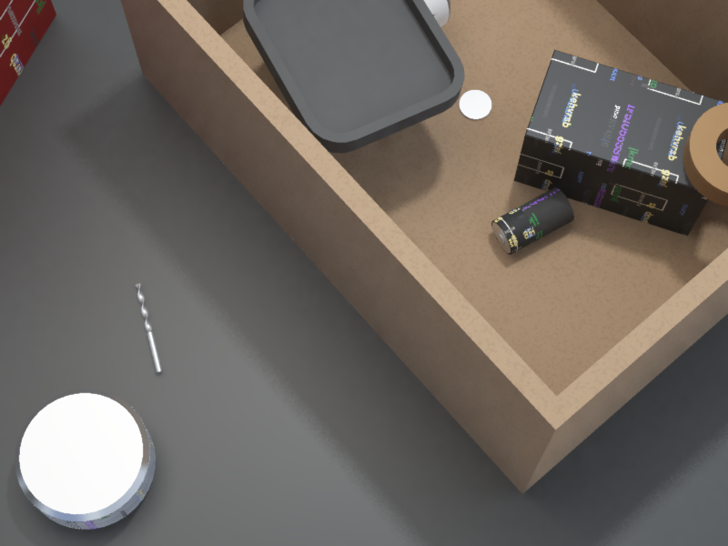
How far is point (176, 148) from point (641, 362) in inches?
14.83

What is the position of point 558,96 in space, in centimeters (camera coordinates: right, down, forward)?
(12.7, -11.5, 95.3)

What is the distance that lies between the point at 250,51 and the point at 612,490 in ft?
1.309

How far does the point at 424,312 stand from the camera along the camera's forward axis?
843 millimetres

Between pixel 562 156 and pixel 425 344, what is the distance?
0.536 feet

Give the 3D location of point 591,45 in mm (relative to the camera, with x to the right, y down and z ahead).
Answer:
(164, -163, 1050)

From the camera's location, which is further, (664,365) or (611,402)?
(664,365)

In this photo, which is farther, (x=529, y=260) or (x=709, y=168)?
(x=529, y=260)

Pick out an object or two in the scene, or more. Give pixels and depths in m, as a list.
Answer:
- coin [475,105]: 1.032 m
- can [85,459]: 0.913 m

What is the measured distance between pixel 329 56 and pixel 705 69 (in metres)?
0.262

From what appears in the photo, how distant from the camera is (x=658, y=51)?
103.9cm

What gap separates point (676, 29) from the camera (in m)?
0.999

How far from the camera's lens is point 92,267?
3.261 feet

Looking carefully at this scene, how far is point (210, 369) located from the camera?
38.17 inches

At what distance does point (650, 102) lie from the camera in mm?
952

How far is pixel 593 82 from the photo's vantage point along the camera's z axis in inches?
37.68

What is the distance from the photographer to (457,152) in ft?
3.350
